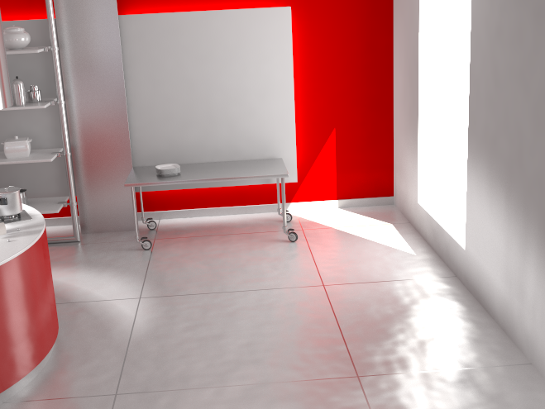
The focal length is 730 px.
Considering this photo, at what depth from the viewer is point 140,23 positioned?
719 cm

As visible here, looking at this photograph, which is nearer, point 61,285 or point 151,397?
point 151,397

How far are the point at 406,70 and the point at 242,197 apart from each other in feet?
7.30

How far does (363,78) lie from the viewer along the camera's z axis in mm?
7811

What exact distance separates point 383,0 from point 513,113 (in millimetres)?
3320

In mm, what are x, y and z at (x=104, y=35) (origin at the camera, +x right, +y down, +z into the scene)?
(-1643, -1660, 7127)

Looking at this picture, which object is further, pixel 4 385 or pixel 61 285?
pixel 61 285

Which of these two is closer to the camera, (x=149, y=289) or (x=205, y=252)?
(x=149, y=289)

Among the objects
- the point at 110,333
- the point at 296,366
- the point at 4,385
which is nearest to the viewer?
the point at 4,385

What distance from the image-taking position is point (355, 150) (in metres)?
8.02

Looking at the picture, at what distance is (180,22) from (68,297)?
2.93 m

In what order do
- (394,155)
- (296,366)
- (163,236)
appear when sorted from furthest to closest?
(394,155) → (163,236) → (296,366)

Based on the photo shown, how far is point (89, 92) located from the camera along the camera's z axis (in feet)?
23.9

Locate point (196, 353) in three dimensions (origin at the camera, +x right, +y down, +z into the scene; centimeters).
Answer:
(-52, 101, 499)

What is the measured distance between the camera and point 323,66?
7743 millimetres

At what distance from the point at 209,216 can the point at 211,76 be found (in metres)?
1.58

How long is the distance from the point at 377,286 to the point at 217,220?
247 centimetres

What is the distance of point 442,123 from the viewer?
698 centimetres

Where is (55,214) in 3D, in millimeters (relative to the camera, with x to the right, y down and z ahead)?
(-2363, 108, 7961)

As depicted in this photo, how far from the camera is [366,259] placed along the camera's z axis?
6569 mm

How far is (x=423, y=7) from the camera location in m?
6.67

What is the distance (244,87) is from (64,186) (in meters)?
2.13

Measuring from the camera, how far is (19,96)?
22.3ft
